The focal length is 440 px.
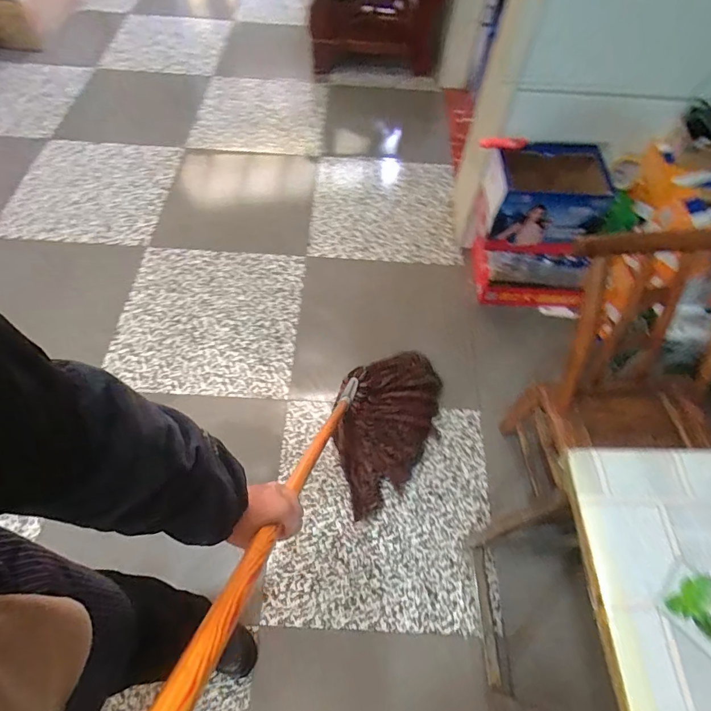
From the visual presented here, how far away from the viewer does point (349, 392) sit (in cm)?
128.0

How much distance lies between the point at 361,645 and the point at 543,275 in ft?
3.944

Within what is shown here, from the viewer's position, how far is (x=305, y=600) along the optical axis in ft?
3.534

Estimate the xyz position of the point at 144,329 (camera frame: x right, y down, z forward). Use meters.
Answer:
(-0.685, -0.086, 1.434)

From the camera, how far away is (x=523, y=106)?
4.135 ft

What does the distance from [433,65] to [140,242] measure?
181.3cm

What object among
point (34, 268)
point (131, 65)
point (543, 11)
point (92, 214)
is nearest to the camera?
point (543, 11)

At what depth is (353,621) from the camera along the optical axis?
106.1 centimetres

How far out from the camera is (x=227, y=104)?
6.830 feet

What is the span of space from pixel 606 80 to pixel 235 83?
1675 mm

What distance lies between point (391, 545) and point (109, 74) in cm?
235.7

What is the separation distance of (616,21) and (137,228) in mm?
1578

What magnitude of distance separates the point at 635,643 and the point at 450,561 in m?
0.656

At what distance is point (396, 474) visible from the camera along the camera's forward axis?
1.225 m

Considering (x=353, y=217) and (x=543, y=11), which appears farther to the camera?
(x=353, y=217)

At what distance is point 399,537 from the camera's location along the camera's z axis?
1158 millimetres

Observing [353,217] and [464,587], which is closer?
[464,587]

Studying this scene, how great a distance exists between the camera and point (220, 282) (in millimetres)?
1551

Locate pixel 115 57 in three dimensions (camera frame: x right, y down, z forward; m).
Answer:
(-1.181, -1.463, 2.168)

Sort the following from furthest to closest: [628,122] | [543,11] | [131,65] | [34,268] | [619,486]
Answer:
[131,65] → [34,268] → [628,122] → [543,11] → [619,486]

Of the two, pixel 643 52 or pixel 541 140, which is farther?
pixel 541 140

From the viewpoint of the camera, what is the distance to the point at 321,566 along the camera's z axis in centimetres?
112.0

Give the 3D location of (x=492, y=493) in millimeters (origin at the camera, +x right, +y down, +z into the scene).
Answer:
(416, 418, 1336)
